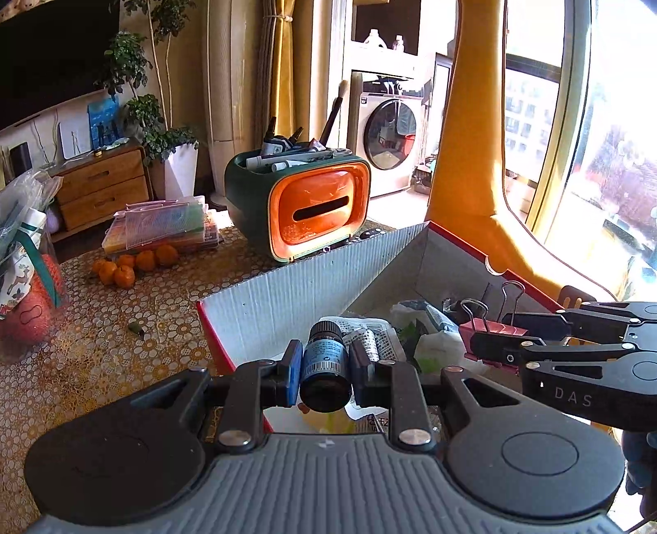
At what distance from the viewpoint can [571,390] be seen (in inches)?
3.46

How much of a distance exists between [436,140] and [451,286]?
7.351ft

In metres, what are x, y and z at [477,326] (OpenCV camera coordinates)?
(0.100, 0.034, 0.182)

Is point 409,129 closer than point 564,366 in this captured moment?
No

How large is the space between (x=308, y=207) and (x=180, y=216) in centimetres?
23.4

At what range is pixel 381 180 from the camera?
1.946m

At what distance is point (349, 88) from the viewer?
4.799 ft

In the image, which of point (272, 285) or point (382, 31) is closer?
point (272, 285)

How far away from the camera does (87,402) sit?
0.242m

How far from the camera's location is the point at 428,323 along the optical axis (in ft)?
0.864

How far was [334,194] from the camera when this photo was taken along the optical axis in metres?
0.437

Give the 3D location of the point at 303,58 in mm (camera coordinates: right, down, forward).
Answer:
(-108, -1081, 1273)

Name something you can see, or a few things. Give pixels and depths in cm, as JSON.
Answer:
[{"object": "orange holder", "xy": [312, 214], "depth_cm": 42.9}, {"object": "box", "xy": [288, 288], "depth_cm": 28.1}, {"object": "small dark bottle", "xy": [327, 362], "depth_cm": 11.8}]

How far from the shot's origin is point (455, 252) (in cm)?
33.3

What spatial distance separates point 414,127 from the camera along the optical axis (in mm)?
1901

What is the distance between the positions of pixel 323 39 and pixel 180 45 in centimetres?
79.1

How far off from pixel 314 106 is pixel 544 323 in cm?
154.6

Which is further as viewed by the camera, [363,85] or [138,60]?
[363,85]
